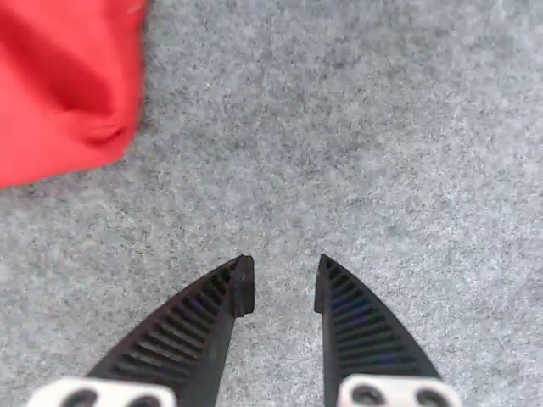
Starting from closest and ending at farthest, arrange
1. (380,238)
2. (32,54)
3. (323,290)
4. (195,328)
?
(195,328)
(323,290)
(32,54)
(380,238)

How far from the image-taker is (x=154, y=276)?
0.580 feet

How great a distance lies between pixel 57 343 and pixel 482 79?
228 mm

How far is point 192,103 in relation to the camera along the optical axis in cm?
16.0

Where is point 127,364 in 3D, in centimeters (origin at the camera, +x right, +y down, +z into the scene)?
(-3.2, 3.4, 8.2)

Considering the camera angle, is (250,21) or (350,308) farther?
(250,21)

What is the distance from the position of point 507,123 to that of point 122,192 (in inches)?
6.89

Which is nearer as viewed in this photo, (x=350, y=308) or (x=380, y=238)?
(x=350, y=308)

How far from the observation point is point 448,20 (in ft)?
0.529

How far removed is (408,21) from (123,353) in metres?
0.159

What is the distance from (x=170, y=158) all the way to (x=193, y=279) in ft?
0.188

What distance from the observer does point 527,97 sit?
173 mm

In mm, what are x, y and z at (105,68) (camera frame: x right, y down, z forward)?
(-68, -53, 149)

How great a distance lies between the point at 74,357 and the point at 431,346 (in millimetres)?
179

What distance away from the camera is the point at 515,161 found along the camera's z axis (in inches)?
7.10

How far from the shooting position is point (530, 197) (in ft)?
0.609

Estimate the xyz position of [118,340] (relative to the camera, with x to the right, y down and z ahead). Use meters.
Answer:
(-0.077, 0.065, 0.183)

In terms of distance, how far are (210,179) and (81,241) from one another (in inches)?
2.50

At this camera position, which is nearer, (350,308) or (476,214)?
(350,308)

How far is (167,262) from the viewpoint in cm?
17.6

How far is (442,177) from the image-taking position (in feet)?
0.587

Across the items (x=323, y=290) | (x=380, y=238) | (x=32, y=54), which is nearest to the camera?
(x=323, y=290)

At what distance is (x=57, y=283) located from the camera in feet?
0.567
